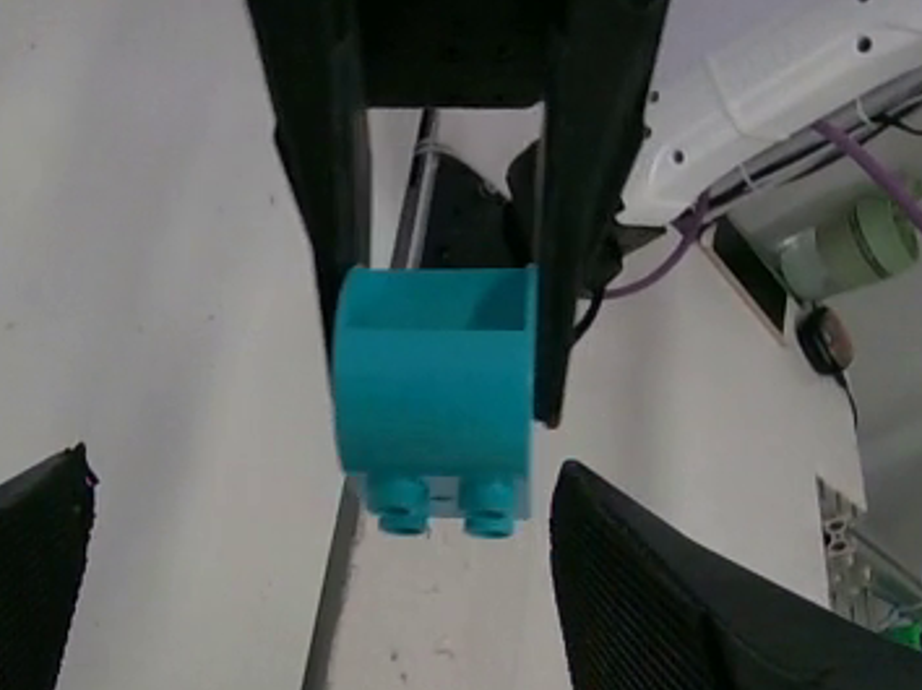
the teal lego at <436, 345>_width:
0.031 meters
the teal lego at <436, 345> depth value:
0.162 meters
